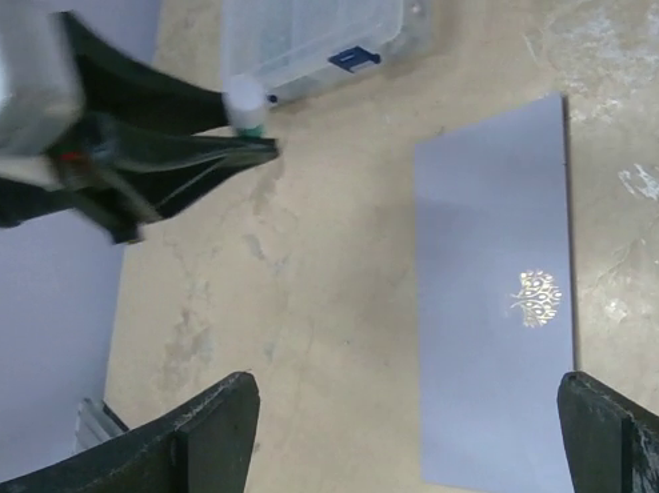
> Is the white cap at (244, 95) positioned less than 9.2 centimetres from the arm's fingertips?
no
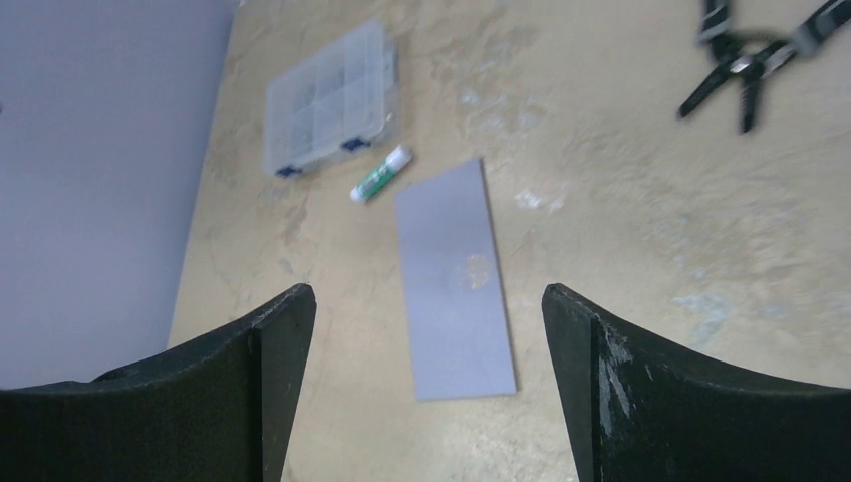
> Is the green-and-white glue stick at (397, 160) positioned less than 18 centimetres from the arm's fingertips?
no
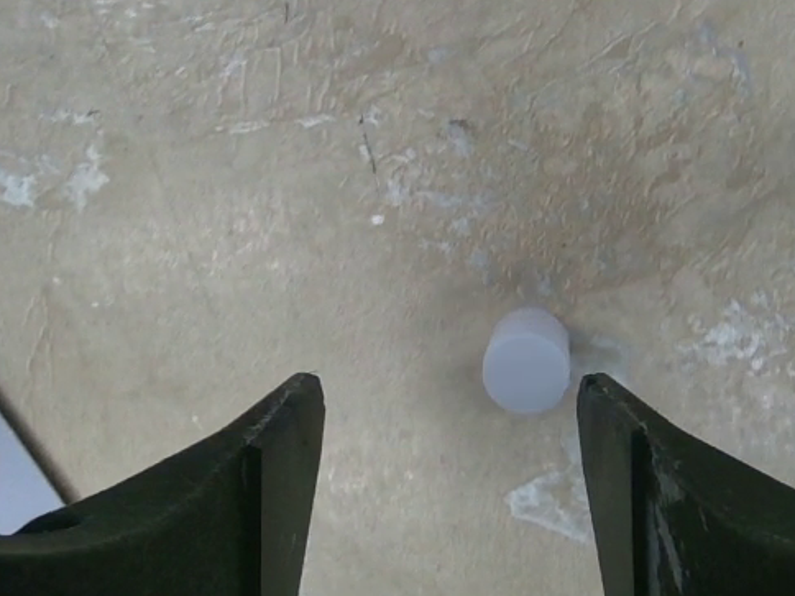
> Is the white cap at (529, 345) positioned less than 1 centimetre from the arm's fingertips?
no
